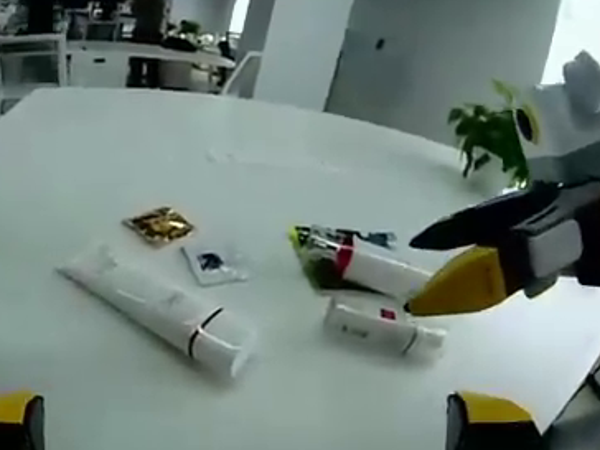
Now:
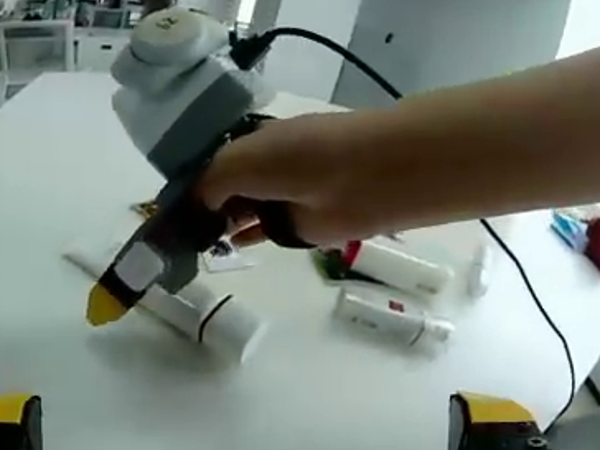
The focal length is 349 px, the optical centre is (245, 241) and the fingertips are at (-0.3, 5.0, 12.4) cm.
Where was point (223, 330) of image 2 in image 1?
[213, 343]
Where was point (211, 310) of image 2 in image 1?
[202, 324]
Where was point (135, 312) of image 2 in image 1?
[128, 327]
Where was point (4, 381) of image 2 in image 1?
[4, 392]
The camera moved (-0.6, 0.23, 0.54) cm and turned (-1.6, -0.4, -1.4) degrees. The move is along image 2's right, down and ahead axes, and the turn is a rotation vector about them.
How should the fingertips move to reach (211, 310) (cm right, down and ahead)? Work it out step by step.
In image 1: (202, 324)
Lens distortion: small
Without the rotation = (202, 324) rotated by (1.6, 0.4, 1.4) degrees = (203, 313)
Shift in x = 203 - 211 = -8 px, too small to triangulate
Depth by eye ≈ 24.1 cm
Right of the camera = (x - centre x) · depth / focal length = (211 - 245) · 24.1 / 349 = -2.3 cm
Down from the camera = (y - centre y) · depth / focal length = (310 - 241) · 24.1 / 349 = 4.8 cm
Offset = (right, down, depth) - fingertips = (-2.3, 4.8, 24.1) - (-0.3, 5.0, 12.4) = (-2.0, -0.2, 11.7) cm
Is that point where the fingertips would close? no
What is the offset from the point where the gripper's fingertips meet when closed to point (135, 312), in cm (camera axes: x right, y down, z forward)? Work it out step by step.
In image 1: (128, 327)
Lens distortion: small
Without the rotation = (128, 327) rotated by (1.6, 0.4, 1.4) degrees = (130, 314)
Shift in x = 130 - 135 = -5 px, too small to triangulate
Depth by eye ≈ 26.2 cm
Right of the camera ≈ -8.6 cm
Down from the camera ≈ 5.6 cm
Offset = (right, down, depth) - fingertips = (-8.6, 5.6, 26.2) - (-0.3, 5.0, 12.4) = (-8.3, 0.6, 13.8) cm
Is that point where the fingertips would close? no
